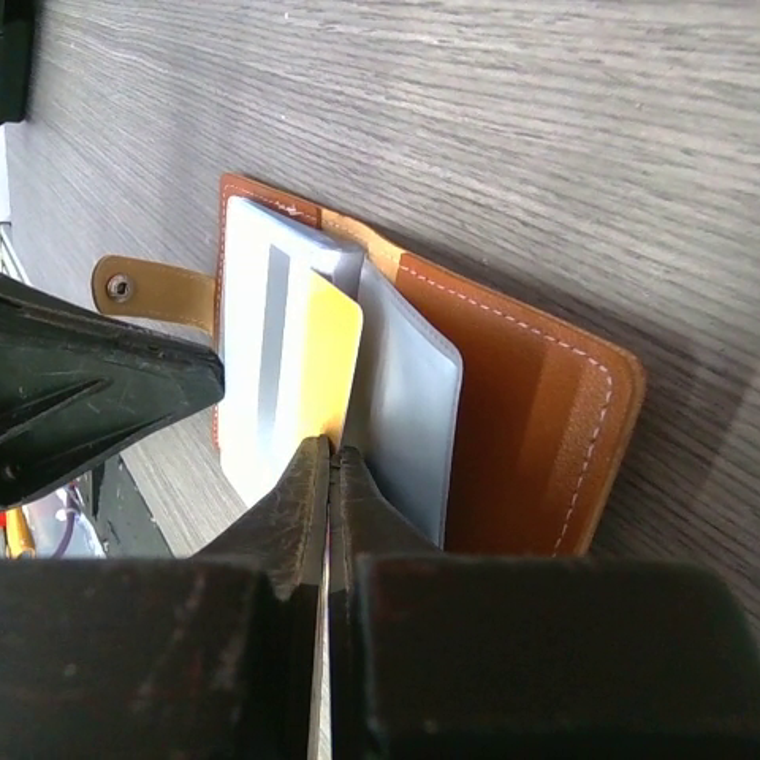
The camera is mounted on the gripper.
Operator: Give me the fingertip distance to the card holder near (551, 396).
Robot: My estimate: 6.2 cm.
